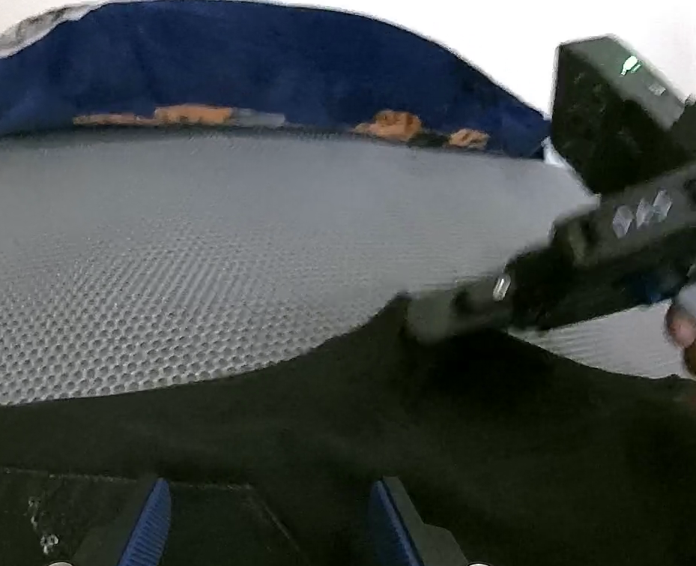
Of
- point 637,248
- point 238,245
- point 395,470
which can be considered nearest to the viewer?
point 637,248

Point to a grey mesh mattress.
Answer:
(86,275)

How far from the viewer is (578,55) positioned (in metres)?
0.163

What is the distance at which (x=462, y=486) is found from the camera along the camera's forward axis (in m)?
0.162

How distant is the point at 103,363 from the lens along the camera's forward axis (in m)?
0.172

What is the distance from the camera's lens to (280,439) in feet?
0.509

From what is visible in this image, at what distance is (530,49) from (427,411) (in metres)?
0.546

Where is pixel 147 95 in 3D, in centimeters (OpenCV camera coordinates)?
(-14.6, -15.2, 31.3)

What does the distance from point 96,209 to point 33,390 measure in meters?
0.135

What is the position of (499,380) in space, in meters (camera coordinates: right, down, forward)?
(0.074, 0.044, 0.212)

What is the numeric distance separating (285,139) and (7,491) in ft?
1.124

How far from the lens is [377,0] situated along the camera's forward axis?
43.3 centimetres

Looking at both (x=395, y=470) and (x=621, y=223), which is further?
(x=395, y=470)

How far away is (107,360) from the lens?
0.175m

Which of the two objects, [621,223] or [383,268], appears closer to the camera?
[621,223]

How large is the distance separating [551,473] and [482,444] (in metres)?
0.037

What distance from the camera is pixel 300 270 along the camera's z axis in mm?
253

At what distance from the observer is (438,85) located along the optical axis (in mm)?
424
